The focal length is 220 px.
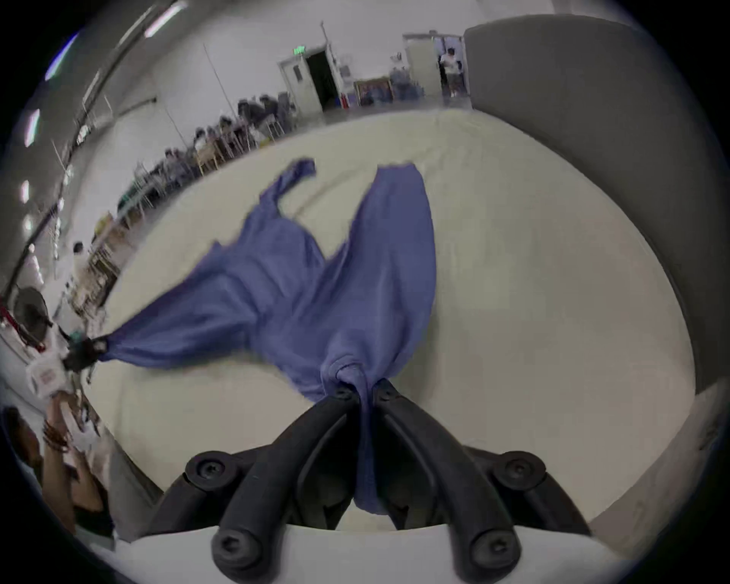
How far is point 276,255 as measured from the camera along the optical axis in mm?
245

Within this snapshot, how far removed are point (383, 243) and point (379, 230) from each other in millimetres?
57

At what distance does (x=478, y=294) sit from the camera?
0.740ft

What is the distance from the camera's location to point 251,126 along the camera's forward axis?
126.95 inches

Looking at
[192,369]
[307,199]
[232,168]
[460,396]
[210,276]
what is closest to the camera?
[460,396]

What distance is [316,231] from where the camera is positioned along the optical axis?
0.353 metres

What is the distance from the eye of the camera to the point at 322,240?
334mm

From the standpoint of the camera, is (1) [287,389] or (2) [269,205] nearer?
(1) [287,389]

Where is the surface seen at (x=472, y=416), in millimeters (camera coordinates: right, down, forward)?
(97, 112, 159)

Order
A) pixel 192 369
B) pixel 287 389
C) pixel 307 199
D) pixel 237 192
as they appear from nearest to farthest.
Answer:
pixel 287 389, pixel 192 369, pixel 307 199, pixel 237 192

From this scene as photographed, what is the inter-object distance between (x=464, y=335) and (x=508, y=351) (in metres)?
0.051

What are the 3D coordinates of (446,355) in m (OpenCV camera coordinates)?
(0.080, 0.062, 0.197)

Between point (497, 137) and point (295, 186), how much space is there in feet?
2.149

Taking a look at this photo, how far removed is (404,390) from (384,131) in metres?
0.835

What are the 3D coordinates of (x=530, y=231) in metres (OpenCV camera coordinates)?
(0.254, -0.094, 0.260)

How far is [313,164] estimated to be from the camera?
53.0cm

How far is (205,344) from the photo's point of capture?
25.2 cm

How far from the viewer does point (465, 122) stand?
2.053 feet

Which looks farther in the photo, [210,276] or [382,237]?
[210,276]

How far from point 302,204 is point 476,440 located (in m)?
0.479

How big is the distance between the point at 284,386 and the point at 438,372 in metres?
0.159

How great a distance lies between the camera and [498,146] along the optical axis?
1.482ft
